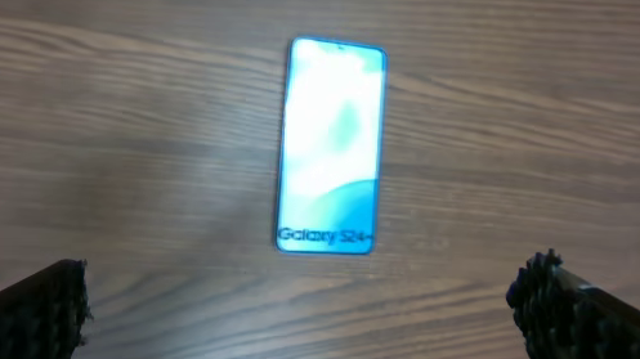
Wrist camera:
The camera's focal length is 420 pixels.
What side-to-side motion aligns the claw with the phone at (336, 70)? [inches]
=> right: 1.4 inches
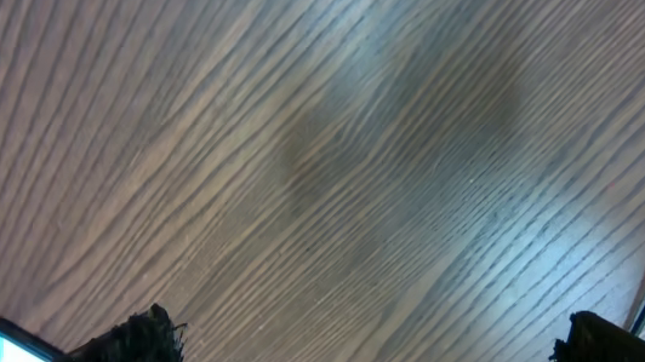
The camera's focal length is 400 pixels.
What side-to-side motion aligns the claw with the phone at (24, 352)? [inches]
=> left: 9.0 inches
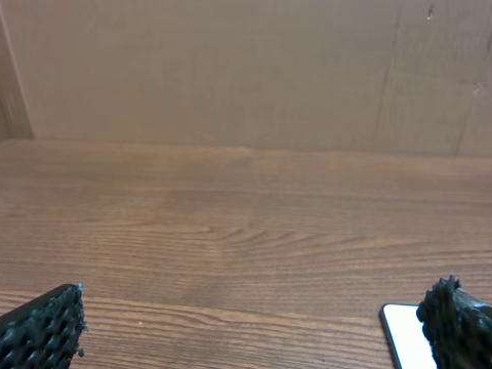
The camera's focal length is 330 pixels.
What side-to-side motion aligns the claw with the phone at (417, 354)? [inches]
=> right: 1.4 inches
